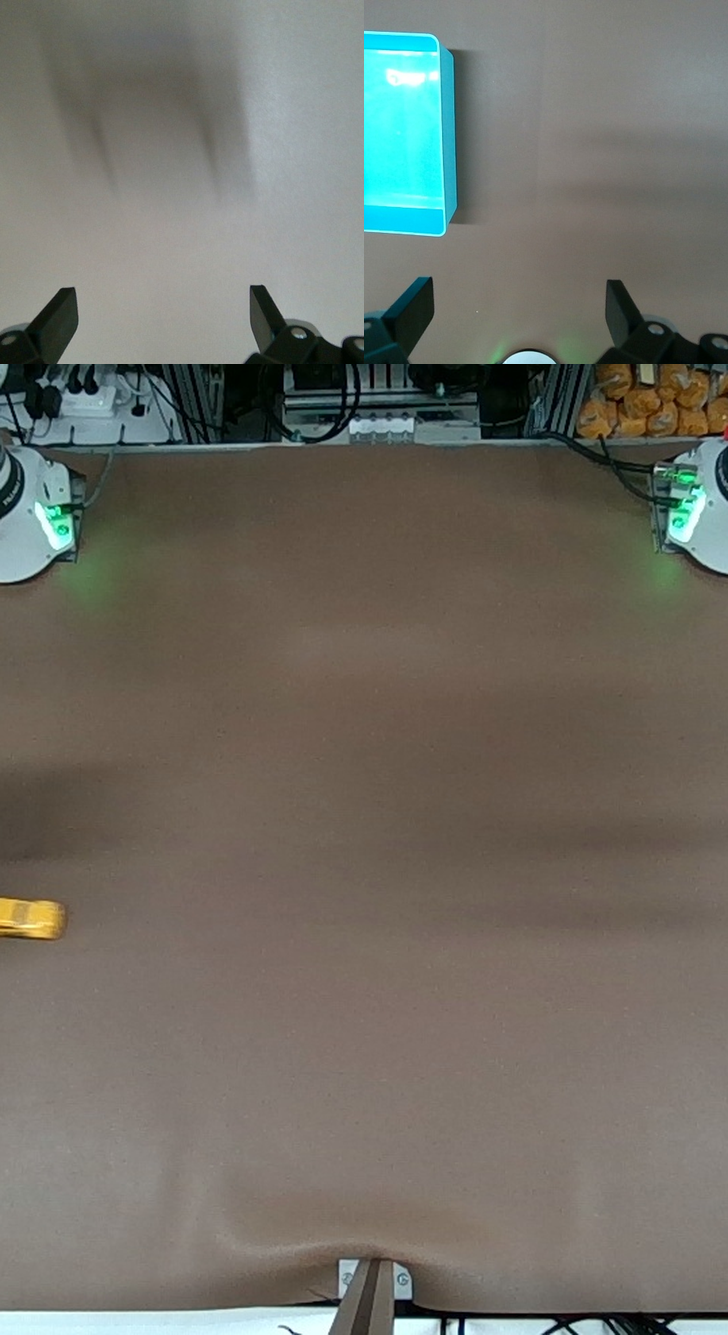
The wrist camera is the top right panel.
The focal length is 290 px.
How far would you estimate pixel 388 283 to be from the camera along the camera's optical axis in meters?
0.632

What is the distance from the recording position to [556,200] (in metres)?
0.588

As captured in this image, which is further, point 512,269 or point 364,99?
point 512,269

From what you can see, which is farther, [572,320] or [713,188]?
[572,320]

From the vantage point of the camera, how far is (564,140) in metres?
0.559

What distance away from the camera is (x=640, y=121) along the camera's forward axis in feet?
1.810

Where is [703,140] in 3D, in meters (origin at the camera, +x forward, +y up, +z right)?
(0.561, 0.079, 0.299)

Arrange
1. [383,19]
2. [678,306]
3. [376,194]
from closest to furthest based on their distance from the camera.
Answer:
[383,19]
[376,194]
[678,306]

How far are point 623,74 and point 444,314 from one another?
629 mm

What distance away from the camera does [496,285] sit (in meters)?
0.634

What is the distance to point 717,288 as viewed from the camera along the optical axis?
2.095ft

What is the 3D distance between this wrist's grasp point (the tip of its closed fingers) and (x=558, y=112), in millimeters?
431

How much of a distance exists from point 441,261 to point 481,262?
0.085m

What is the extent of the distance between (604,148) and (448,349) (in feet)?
1.917

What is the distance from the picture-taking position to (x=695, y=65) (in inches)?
20.81

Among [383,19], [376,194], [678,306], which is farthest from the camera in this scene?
[678,306]

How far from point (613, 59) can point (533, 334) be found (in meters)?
0.604

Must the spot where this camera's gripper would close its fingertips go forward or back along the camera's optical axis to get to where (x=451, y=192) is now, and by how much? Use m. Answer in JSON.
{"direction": "forward", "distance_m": 0.379}

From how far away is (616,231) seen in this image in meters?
0.604

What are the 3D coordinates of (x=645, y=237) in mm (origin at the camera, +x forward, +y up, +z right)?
(609, -115, 205)

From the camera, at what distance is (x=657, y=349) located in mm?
95

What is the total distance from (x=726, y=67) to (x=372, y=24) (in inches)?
24.86

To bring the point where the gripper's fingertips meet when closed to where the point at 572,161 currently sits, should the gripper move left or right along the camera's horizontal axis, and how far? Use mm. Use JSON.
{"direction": "right", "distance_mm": 66}

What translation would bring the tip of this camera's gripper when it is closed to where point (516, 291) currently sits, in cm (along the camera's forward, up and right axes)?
(47.5, -17.6, -5.0)

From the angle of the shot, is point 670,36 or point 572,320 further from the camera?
point 572,320

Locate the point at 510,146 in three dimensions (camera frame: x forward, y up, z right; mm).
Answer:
(561, 69, -68)

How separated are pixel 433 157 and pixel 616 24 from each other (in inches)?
16.29
